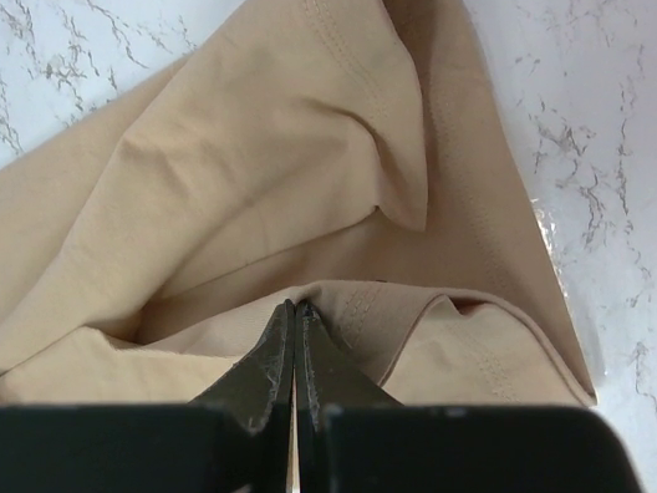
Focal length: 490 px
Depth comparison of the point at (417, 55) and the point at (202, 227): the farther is the point at (202, 227).
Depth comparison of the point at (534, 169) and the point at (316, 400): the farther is the point at (534, 169).
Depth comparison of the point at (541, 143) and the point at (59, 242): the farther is the point at (59, 242).
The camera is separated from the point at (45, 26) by 23.6cm.
